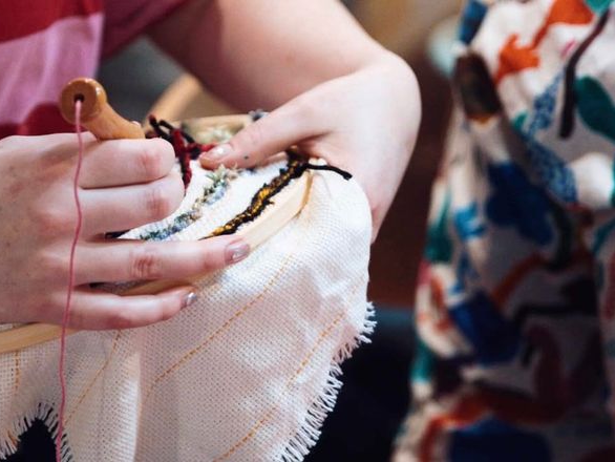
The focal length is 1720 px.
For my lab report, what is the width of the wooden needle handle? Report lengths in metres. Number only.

0.017

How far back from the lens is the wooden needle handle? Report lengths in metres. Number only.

0.756

